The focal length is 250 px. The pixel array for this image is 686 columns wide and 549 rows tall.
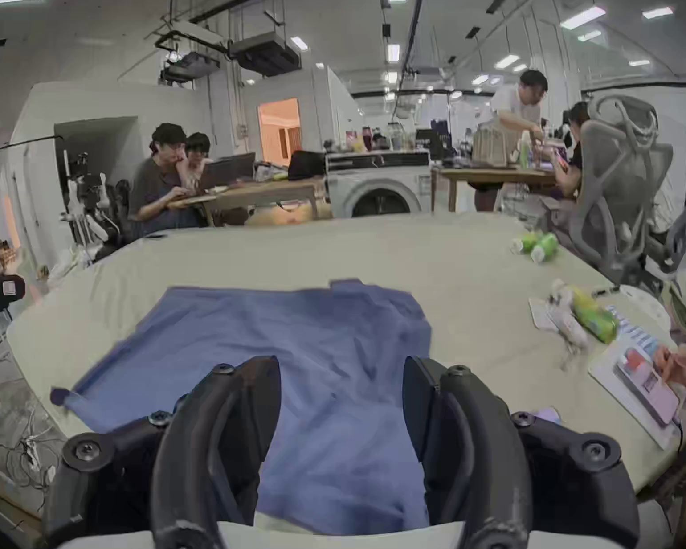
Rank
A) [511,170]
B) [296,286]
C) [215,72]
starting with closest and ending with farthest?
[296,286] → [511,170] → [215,72]

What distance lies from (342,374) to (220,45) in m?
6.375

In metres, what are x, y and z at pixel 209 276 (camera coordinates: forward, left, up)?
(0.677, 0.391, -0.014)

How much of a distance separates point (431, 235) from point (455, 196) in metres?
0.680

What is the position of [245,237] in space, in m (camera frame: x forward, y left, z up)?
(1.003, 0.408, 0.148)

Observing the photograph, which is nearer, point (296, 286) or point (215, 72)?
point (296, 286)

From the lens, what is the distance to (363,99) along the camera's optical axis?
6633 millimetres

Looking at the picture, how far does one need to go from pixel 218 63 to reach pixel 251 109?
4.992ft

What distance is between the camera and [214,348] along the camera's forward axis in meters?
0.404

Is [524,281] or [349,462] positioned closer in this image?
[349,462]

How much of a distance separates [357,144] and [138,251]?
134.7cm

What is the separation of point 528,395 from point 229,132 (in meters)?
6.656

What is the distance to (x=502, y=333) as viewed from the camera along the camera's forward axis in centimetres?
37.4

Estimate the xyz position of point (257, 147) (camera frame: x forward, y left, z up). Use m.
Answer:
(5.688, 2.212, 3.204)

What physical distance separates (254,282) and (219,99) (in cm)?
640.1

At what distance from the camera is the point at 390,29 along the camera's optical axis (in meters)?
4.976

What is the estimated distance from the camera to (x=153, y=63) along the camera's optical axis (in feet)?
10.479

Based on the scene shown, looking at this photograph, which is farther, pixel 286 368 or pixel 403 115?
pixel 403 115

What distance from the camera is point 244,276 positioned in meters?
0.663

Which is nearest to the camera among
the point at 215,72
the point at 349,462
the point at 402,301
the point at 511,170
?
the point at 349,462

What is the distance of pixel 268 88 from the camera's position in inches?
194.89

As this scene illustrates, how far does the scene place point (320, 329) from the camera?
43.8 cm

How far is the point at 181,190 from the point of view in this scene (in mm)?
1320
